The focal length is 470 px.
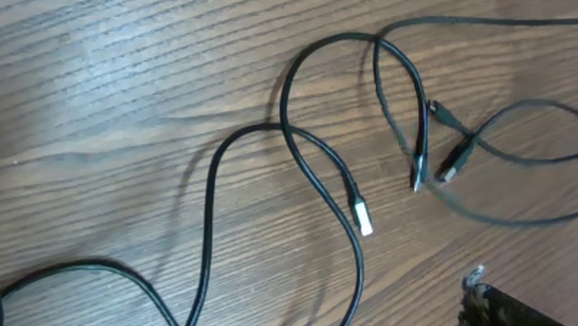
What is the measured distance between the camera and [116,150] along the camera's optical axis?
0.274 meters

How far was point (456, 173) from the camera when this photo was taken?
1.351 feet

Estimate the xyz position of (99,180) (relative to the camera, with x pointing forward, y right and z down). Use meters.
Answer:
(0.272, -0.114, 0.011)

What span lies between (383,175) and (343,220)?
0.168 ft

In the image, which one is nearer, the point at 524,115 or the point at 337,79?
the point at 337,79

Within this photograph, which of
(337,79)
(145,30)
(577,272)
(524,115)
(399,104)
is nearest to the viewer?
(145,30)

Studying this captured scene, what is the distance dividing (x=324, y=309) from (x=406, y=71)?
194 mm

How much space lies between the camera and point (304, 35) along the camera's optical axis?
1.067ft

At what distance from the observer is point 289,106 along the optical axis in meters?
0.327

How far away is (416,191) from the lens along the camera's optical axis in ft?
1.282

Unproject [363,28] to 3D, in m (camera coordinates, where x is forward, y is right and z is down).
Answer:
(0.347, 0.054, -0.100)

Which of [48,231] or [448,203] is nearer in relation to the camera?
[48,231]

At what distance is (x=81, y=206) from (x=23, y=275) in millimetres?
50

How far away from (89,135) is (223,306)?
147 millimetres

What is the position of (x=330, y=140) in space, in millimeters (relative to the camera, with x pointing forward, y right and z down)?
(346, 29, -17)

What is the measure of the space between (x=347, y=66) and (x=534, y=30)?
20.3 centimetres

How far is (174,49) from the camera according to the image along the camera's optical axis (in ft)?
0.927

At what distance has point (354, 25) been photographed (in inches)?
13.53

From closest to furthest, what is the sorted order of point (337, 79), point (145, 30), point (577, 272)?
point (145, 30)
point (337, 79)
point (577, 272)

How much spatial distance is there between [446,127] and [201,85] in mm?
213

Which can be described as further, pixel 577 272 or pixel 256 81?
pixel 577 272

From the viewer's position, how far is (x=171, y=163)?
0.958 ft

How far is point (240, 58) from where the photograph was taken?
30.4 centimetres
